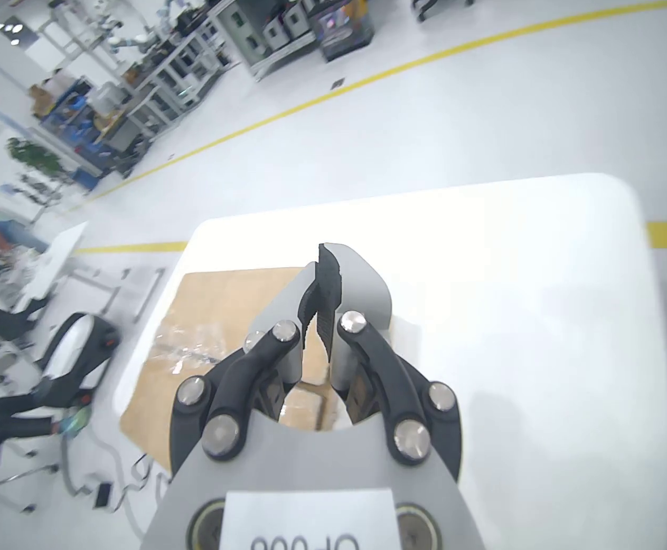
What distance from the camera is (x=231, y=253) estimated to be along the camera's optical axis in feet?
2.145

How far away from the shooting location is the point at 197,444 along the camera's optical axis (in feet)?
0.184

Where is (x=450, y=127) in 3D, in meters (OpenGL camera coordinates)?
(0.635, 0.803, -1.321)

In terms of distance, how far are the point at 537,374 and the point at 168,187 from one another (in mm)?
3450

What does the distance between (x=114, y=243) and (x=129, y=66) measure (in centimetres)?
294.1

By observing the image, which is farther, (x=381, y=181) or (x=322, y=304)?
(x=381, y=181)

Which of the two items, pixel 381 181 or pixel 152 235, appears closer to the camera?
pixel 381 181

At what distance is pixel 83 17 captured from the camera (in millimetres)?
2961

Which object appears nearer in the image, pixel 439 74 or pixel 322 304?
pixel 322 304

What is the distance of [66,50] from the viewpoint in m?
3.043

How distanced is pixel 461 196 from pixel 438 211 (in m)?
0.044

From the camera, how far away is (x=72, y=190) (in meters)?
4.219

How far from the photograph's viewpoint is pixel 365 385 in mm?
79

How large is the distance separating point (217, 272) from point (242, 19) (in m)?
3.704

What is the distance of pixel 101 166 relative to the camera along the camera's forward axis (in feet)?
12.527

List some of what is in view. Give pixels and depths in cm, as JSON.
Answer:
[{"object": "box", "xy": [216, 312], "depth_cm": 32.3}]

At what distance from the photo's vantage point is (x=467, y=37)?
158.9 centimetres

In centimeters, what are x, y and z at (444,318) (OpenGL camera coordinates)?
(15.0, -5.9, -35.1)
